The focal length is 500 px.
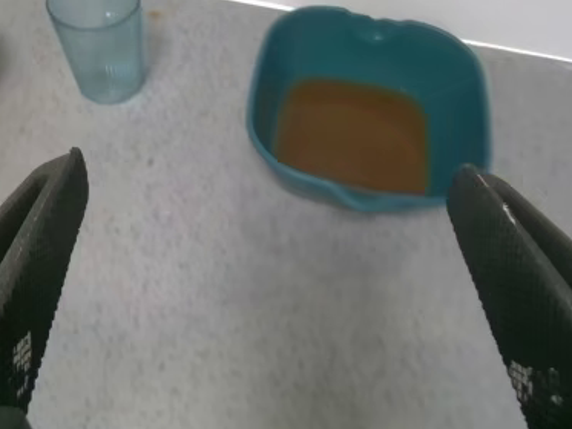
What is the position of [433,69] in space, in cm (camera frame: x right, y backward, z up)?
(14.8, -52.2, 14.7)

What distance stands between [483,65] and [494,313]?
57.0 centimetres

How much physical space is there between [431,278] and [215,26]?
0.370 metres

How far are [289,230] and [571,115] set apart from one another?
356mm

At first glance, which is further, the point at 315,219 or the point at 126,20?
the point at 315,219

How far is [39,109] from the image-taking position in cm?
49.0

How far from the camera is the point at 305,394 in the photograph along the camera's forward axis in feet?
1.318

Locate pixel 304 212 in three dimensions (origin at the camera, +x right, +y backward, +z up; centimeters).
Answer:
(1.6, -47.9, 0.2)

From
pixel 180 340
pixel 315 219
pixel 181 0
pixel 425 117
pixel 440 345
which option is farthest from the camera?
pixel 181 0

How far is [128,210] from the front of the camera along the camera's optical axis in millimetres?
452

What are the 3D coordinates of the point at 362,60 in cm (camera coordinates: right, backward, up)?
(8.0, -53.8, 16.4)

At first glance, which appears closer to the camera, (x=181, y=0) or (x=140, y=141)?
(x=140, y=141)

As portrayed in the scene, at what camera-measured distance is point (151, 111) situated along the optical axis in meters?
0.510

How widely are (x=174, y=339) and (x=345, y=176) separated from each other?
0.226 m

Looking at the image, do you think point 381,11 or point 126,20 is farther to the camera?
point 381,11

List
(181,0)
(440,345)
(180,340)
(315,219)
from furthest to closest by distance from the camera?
1. (181,0)
2. (315,219)
3. (440,345)
4. (180,340)

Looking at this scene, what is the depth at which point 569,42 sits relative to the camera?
60.8 centimetres

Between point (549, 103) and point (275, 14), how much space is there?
0.330m

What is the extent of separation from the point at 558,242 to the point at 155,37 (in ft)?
1.793

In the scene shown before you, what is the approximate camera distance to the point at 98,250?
429 millimetres

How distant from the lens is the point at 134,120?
0.500 meters

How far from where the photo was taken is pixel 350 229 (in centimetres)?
47.7

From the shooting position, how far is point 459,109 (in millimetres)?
495
